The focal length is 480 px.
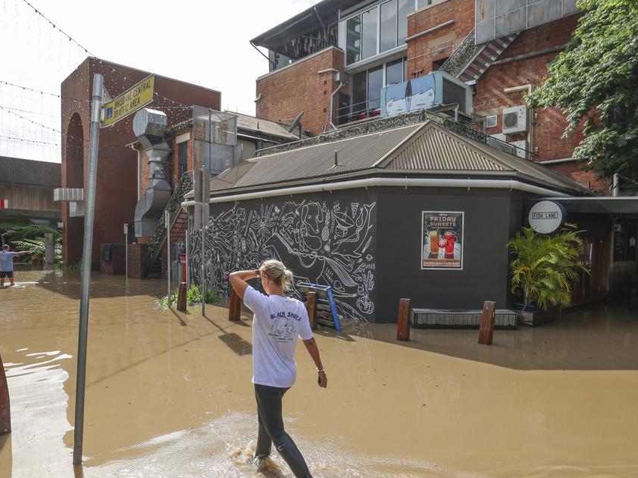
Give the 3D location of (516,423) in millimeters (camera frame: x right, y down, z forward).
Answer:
(2117, 1974, 4931)

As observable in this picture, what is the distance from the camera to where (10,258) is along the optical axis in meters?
17.9

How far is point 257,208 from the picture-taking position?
13555 mm

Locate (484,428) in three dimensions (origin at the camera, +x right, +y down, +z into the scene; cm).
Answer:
(173, 197, 483)

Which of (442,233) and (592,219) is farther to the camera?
(592,219)

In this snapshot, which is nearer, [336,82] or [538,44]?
[538,44]

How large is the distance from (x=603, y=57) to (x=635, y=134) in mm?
2064

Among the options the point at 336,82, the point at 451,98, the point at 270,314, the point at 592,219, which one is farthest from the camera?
the point at 336,82

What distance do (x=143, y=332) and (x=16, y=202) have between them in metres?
25.7

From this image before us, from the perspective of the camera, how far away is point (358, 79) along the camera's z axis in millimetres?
27275

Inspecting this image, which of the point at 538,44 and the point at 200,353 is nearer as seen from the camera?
the point at 200,353

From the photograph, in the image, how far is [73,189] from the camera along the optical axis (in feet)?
86.6

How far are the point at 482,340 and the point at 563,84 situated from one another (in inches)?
318

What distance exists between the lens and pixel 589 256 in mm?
13318

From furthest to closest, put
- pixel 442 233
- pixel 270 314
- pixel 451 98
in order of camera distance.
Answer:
1. pixel 451 98
2. pixel 442 233
3. pixel 270 314

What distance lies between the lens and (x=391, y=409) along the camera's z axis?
212 inches

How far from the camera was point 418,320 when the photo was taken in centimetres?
976

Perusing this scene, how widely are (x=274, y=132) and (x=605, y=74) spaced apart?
14.7m

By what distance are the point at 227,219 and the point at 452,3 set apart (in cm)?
1430

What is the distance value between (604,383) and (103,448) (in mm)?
6130

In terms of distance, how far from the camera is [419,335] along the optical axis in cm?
922

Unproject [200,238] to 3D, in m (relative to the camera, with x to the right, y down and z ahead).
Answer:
(-4.13, -0.02, 17.13)

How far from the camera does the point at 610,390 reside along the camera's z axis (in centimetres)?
595
